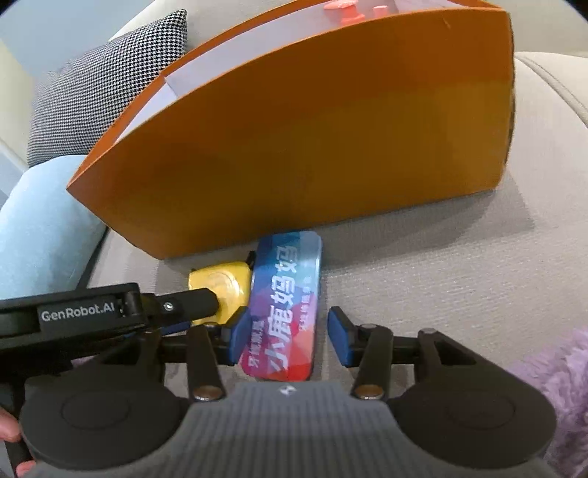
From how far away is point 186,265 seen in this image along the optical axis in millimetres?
224

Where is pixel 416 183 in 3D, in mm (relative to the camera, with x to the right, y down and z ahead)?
(62, -35, 131)

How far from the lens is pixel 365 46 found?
75 millimetres

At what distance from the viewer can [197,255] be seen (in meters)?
0.219

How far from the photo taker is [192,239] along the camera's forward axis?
18.8 cm

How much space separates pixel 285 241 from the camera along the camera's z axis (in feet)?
0.542

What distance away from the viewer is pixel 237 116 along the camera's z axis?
0.103 m

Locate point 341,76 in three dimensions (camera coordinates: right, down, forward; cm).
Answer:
(1.6, -6.4, 8.6)

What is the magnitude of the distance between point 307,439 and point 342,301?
114mm

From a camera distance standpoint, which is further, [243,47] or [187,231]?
[243,47]

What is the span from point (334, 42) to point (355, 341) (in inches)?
4.24

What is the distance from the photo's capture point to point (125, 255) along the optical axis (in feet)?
0.940

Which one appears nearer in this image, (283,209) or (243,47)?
(283,209)

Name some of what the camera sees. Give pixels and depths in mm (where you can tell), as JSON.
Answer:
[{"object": "purple fleece", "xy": [559, 386]}, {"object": "flat printed tin", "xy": [285, 313], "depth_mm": 145}, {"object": "orange box", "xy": [294, 129], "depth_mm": 108}]

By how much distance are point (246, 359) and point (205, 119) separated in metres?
0.121

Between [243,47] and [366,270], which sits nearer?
[366,270]

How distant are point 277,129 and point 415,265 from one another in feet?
0.336

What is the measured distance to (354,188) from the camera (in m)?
0.138
